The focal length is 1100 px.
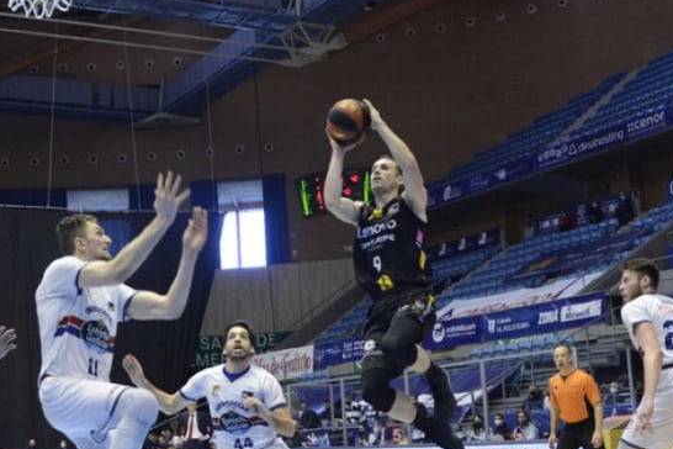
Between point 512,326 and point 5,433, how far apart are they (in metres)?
15.6

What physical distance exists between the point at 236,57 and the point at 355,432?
1175 centimetres

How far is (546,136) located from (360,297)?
7654 millimetres

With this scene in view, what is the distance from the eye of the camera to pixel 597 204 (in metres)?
29.1

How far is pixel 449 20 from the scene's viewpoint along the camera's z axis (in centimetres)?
3418

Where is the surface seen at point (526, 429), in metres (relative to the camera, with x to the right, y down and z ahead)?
(2.93, 3.19, 17.49)

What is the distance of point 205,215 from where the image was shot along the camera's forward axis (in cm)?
459

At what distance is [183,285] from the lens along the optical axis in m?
5.14

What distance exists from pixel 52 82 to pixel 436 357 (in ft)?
51.8

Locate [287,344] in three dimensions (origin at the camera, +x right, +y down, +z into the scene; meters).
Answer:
(-1.51, 3.71, 33.88)

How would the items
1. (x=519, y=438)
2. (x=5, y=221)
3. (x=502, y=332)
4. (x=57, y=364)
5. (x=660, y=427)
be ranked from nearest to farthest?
(x=57, y=364) → (x=660, y=427) → (x=519, y=438) → (x=502, y=332) → (x=5, y=221)

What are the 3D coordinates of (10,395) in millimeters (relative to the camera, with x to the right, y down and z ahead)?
(-9052, 4757, 29745)

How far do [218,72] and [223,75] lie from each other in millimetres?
365

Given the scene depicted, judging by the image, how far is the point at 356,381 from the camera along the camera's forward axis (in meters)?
21.7

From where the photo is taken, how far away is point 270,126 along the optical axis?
117 feet

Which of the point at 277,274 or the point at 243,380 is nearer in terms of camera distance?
the point at 243,380

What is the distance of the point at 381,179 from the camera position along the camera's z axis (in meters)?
7.38

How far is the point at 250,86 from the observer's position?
35.9 meters

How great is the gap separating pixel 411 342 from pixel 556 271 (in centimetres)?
1972

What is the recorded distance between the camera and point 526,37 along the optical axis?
32.9 meters

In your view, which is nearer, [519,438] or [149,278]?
[519,438]

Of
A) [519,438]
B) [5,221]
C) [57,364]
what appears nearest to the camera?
[57,364]

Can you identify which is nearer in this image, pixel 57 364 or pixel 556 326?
pixel 57 364
